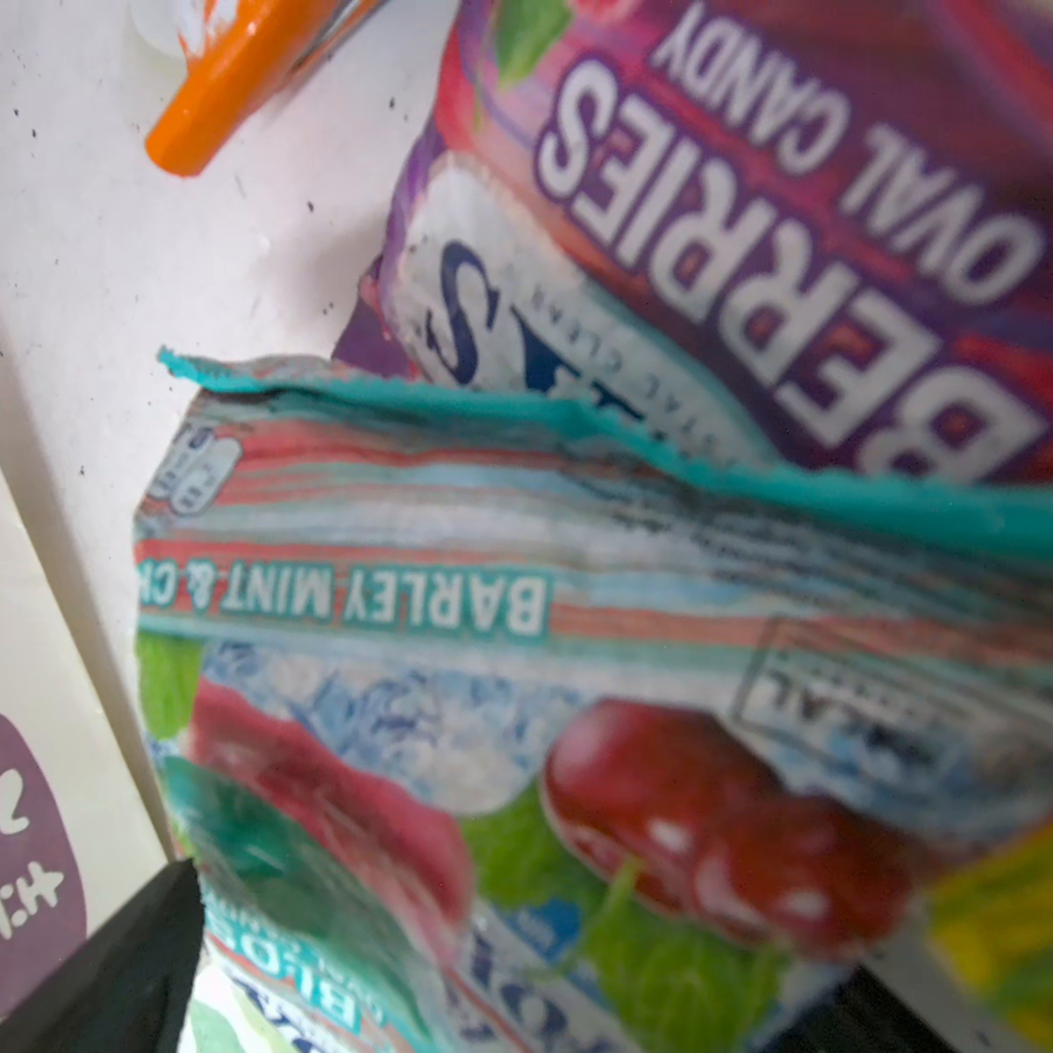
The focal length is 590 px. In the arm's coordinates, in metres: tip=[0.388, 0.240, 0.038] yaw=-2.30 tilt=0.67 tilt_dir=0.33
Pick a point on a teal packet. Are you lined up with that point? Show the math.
Teal packet: at (541, 683)
Spot straight below the gripper: (449, 895)
Error right in the image ≈ 0.027 m
Error up in the image ≈ 0.046 m
Image right, in the arm's axes = (cos(yaw), sin(yaw)) = (cos(-2.30), sin(-2.30)) = (-0.666, -0.746)
Image up, in the arm's axes = (-sin(yaw), cos(yaw)) = (0.746, -0.666)
Move = error right * image right + error up * image up = 0.027 * (-0.666, -0.746) + 0.046 * (0.746, -0.666) = (0.016, -0.051) m
Target = tip + move = (0.388, 0.240) + (0.016, -0.051) = (0.404, 0.189) m
Length of the move = sqrt(0.016^2 + (-0.051)^2) = 0.053 m
Lined up (within 0.02 m)? 0.053 >= 0.02, so no
